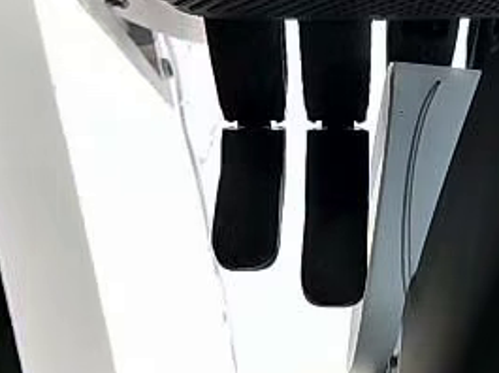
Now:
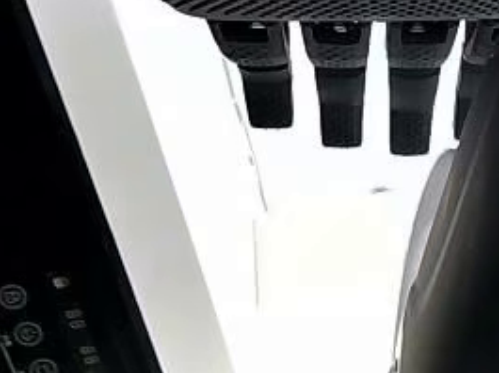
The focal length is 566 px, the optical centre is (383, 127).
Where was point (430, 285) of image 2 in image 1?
on the gripper
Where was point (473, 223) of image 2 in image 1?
on the gripper
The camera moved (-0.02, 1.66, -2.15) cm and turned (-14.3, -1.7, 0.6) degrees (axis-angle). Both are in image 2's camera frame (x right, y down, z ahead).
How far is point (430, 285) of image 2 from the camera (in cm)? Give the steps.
Same point in image 1: it moves with the camera, so can't triangulate
Depth by eye: about 8.4 cm
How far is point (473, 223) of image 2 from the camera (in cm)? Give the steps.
Same point in image 1: it moves with the camera, so can't triangulate
Depth by eye: about 7.3 cm
